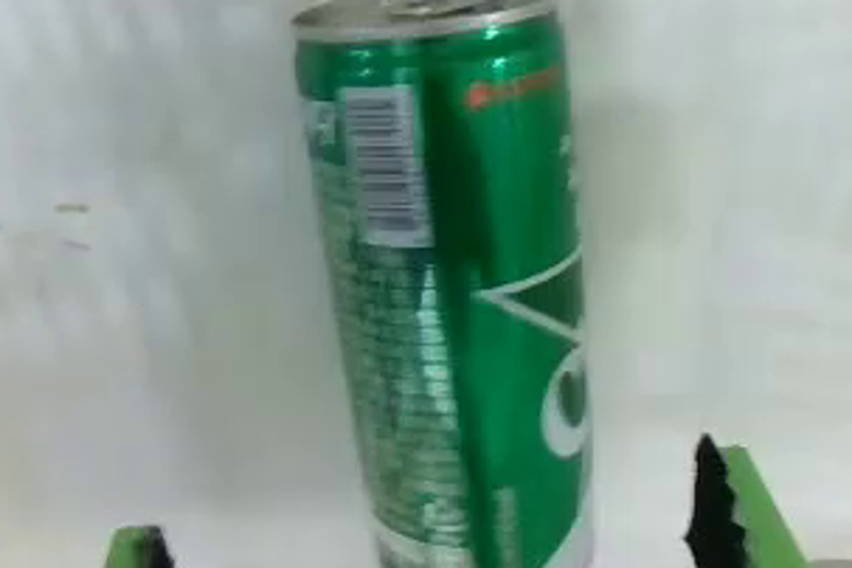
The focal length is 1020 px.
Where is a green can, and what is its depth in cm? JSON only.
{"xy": [434, 88], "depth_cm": 17.5}
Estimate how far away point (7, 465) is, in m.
0.256
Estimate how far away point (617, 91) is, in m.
0.223
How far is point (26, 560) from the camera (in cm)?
26.7
